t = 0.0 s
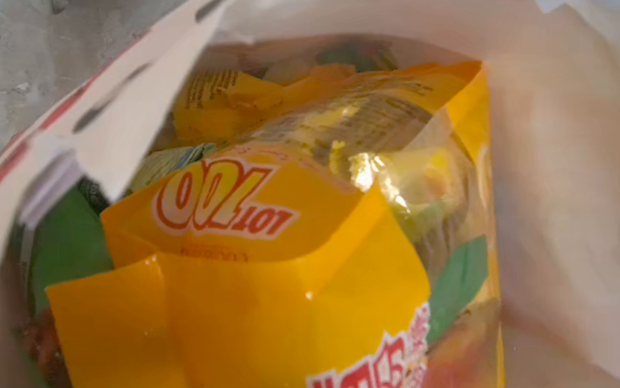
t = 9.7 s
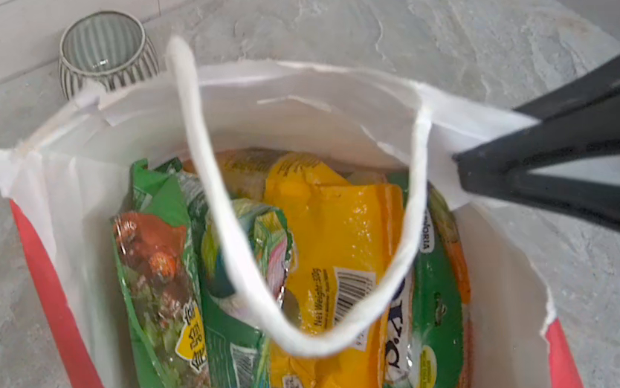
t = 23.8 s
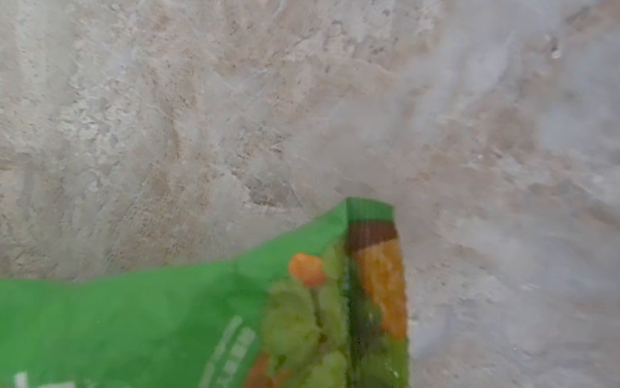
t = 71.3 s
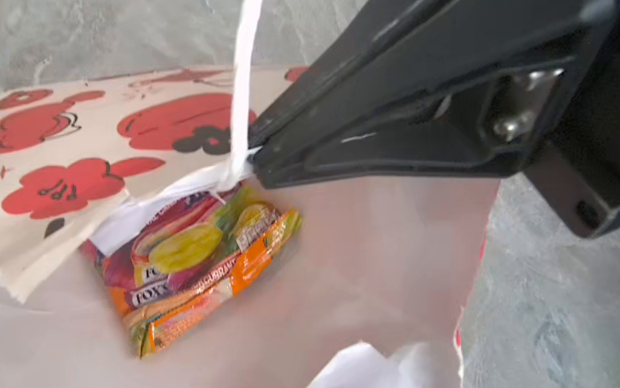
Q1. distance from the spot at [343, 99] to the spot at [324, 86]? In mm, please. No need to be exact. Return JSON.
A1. {"estimate_mm": 7}

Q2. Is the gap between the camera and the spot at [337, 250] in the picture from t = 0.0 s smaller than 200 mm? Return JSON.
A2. {"estimate": true}

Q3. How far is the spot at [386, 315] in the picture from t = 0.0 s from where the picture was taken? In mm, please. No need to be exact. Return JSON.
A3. {"estimate_mm": 110}

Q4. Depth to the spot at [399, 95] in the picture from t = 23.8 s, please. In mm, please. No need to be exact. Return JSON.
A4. {"estimate_mm": 148}

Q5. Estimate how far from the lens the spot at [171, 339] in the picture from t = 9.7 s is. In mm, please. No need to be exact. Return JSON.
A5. {"estimate_mm": 250}

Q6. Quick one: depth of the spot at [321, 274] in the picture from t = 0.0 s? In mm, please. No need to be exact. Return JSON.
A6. {"estimate_mm": 97}

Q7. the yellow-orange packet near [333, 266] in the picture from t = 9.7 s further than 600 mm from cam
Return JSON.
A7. {"estimate": false}

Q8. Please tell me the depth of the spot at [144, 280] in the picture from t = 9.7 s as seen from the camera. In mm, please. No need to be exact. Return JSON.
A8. {"estimate_mm": 245}

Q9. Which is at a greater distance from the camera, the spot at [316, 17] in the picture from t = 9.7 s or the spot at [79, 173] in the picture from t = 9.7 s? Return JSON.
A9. {"estimate": "spot at [316, 17] in the picture from t = 9.7 s"}

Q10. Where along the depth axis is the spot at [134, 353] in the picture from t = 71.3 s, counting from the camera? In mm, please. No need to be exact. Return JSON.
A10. {"estimate_mm": 310}

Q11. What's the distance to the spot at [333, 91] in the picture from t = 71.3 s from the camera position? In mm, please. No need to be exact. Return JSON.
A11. {"estimate_mm": 155}

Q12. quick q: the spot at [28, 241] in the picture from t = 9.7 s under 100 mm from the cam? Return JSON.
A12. {"estimate": false}

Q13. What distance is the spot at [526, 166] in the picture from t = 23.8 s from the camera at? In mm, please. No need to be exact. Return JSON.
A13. {"estimate_mm": 153}

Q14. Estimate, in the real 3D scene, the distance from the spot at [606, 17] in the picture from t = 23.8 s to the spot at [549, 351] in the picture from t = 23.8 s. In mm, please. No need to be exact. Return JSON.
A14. {"estimate_mm": 85}

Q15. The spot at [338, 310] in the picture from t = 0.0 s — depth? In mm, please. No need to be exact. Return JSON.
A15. {"estimate_mm": 100}

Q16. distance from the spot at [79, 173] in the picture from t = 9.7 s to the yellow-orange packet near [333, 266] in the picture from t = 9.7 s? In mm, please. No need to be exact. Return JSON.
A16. {"estimate_mm": 151}

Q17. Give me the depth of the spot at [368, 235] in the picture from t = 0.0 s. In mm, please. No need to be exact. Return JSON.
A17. {"estimate_mm": 110}

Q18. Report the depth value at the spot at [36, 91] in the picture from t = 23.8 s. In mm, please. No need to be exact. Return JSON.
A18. {"estimate_mm": 136}

